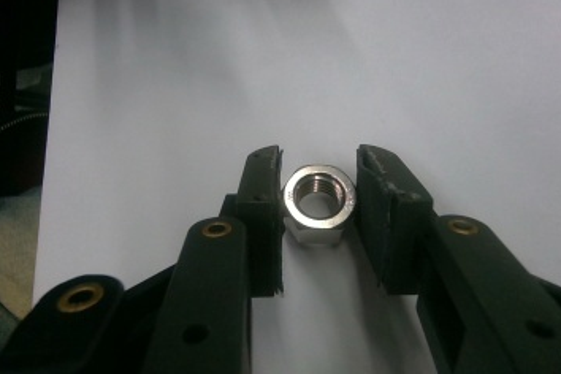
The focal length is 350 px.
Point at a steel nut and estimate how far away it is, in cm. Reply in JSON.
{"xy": [316, 179], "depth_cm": 9.5}
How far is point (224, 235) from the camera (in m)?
0.070
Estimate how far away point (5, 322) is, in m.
0.180
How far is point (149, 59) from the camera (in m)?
0.166
